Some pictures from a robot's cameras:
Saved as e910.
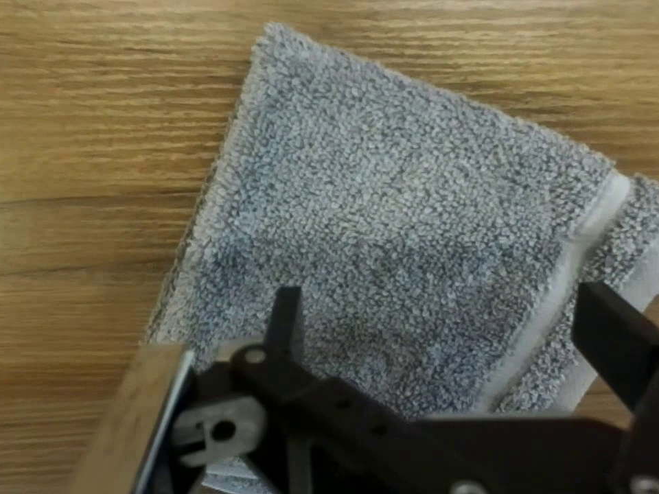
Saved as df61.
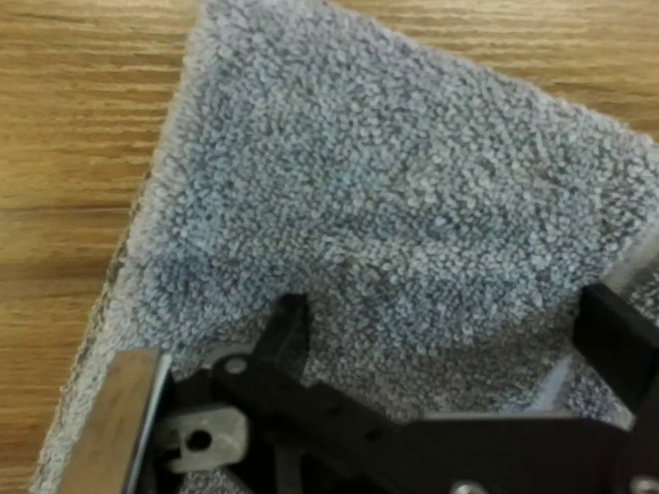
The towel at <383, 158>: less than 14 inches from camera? yes
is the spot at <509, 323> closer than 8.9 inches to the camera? yes
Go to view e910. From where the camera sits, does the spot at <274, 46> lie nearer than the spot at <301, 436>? no
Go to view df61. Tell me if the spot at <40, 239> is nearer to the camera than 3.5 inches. no
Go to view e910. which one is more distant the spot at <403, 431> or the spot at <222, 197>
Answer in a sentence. Depth comparison of the spot at <403, 431> and the spot at <222, 197>: the farther is the spot at <222, 197>.
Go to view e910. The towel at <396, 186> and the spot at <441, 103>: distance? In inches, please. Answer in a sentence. A straight line from the towel at <396, 186> to the spot at <441, 103> would be 1.3 inches long.
